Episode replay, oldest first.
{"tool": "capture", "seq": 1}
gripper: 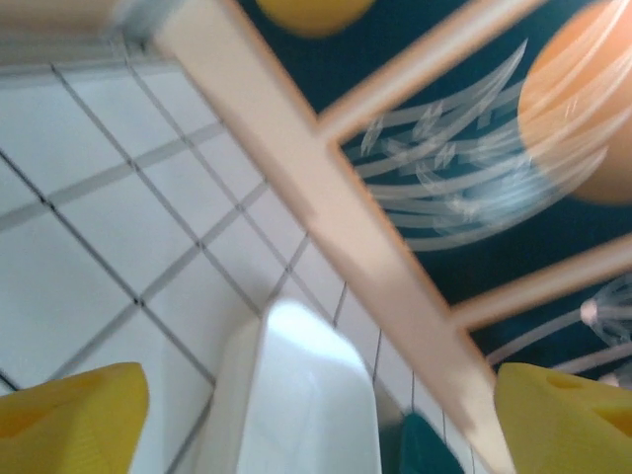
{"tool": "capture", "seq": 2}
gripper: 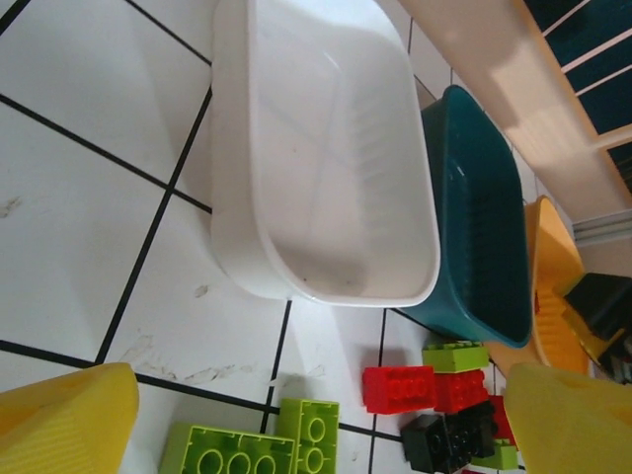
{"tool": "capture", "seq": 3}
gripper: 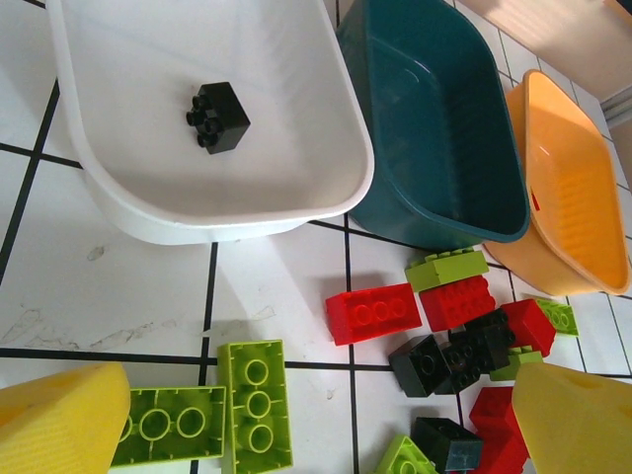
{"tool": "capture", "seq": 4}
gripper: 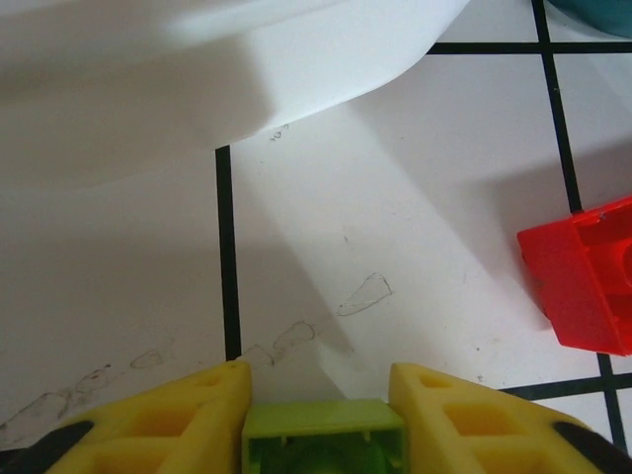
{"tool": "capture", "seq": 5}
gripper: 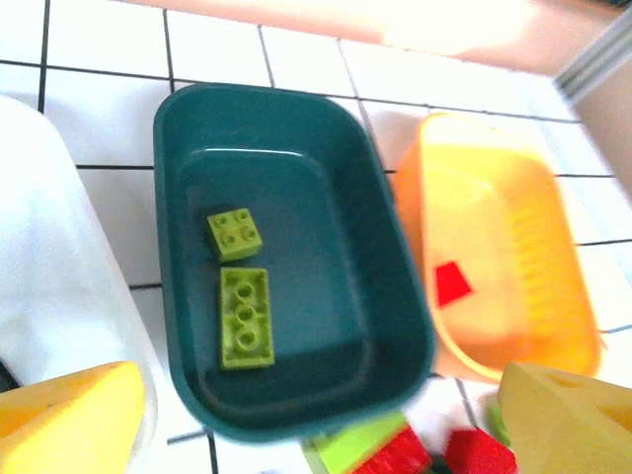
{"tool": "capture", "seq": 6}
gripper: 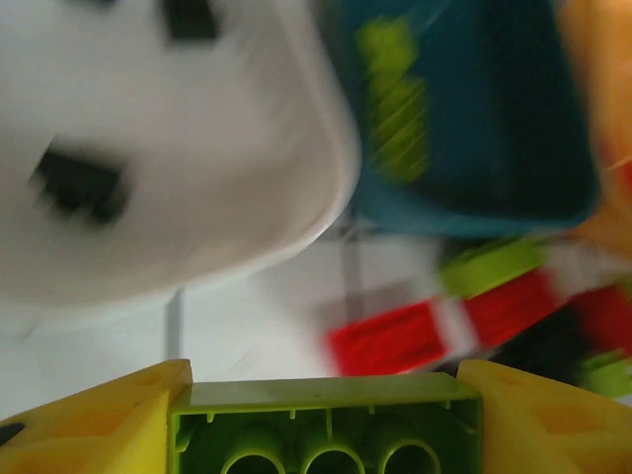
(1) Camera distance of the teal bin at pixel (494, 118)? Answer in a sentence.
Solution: It's about 0.296 meters away.
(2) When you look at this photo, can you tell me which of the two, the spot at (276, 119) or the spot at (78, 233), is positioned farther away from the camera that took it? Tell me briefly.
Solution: The spot at (276, 119).
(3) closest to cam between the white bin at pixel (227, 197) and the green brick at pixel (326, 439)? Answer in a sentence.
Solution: The green brick is closest.
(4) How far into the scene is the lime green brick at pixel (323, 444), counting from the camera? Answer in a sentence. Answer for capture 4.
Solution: I'd estimate 0.075 meters.
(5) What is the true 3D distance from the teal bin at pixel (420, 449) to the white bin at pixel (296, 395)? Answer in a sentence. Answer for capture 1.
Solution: That's roughly 0.199 meters.
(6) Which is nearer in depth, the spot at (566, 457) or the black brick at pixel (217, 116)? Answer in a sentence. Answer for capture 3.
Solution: The spot at (566, 457) is closer.
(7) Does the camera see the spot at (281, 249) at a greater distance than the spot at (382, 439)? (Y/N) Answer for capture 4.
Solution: Y
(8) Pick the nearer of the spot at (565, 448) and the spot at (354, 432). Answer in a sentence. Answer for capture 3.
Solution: The closer one is the spot at (565, 448).
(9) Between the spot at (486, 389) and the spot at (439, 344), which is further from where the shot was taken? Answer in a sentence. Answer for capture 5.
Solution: The spot at (486, 389) is farther.
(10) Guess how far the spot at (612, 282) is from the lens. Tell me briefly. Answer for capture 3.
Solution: Roughly 0.379 meters.
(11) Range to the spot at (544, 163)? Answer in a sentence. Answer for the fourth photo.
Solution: The camera is 0.113 meters from the spot at (544, 163).
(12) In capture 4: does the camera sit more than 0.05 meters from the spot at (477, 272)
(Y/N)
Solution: Y
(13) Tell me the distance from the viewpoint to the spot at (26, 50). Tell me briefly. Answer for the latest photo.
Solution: 0.205 meters.
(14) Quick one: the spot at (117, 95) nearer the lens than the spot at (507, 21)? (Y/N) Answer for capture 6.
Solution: Y
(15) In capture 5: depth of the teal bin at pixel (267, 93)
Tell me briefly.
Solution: Around 0.301 meters.
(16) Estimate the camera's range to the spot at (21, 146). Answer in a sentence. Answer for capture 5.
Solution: It's 0.246 meters away.
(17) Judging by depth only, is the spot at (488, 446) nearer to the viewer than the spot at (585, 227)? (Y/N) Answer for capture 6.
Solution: Y
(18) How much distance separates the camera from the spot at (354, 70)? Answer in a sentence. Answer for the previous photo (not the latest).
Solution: The spot at (354, 70) sits about 0.458 meters away.
